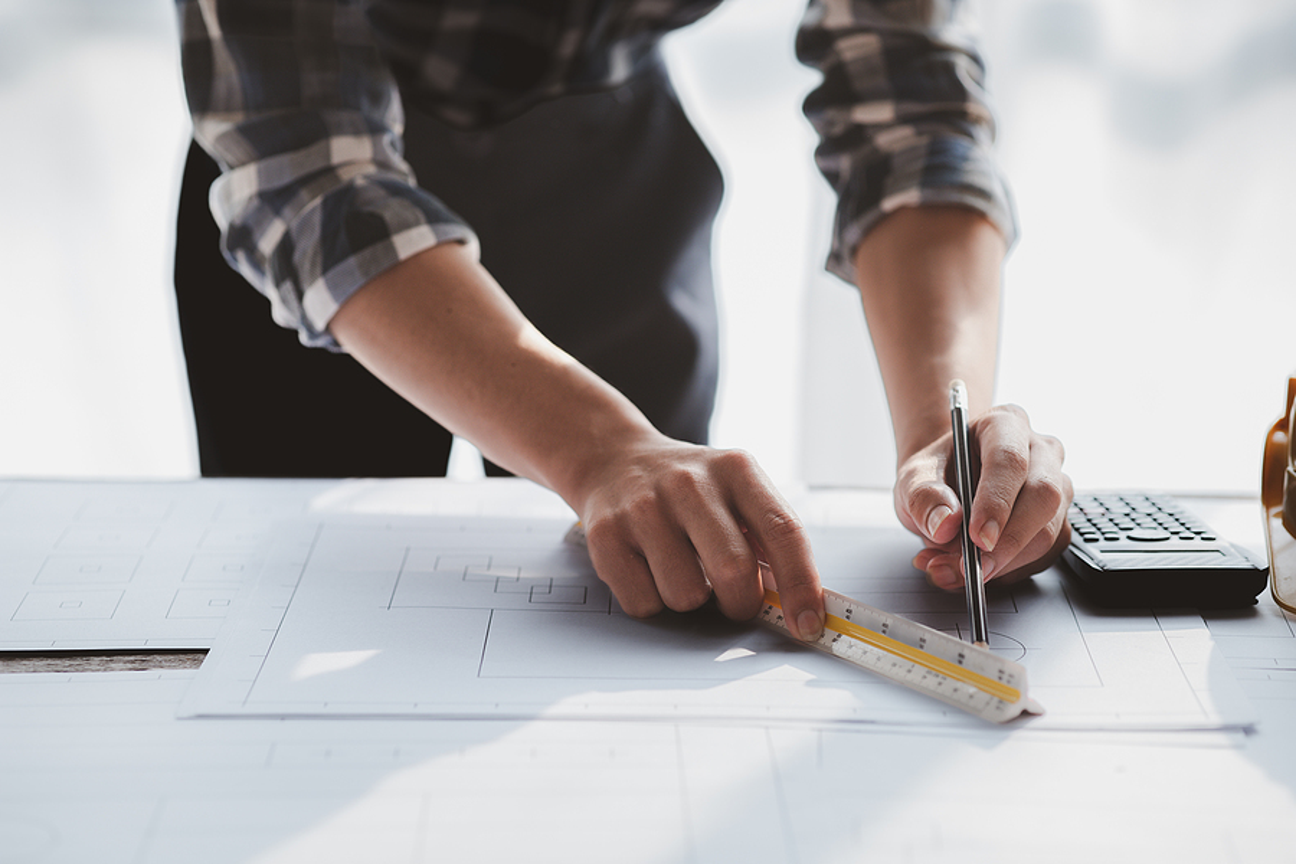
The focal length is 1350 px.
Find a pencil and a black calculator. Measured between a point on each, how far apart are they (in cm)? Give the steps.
Pencil: pixel (966, 507), depth ≈ 70.9 cm
Black calculator: pixel (1157, 555), depth ≈ 74.6 cm
Gap across the image ≈ 11.7 cm
Depth gap = 74.6 − 70.9 = 3.7 cm
Total distance = √(gap across the image² + depth gap²) = √(11.7² + 3.7²) = 12.3 cm
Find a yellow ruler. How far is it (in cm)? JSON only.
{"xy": [916, 657], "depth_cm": 65.9}
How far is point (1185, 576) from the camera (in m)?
0.728
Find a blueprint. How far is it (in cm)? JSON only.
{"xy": [664, 666], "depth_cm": 66.8}
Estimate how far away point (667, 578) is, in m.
0.697
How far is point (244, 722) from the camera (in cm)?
61.6
